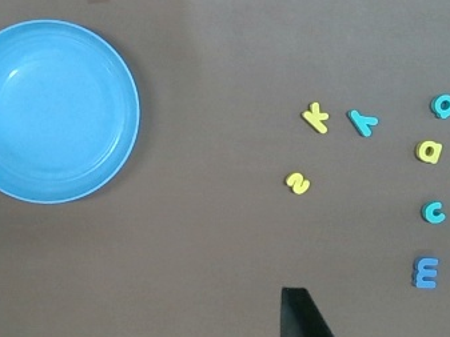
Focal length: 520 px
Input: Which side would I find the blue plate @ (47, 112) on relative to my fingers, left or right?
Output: Left, no doubt.
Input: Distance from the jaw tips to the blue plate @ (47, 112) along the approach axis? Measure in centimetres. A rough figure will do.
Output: Something like 41 centimetres.
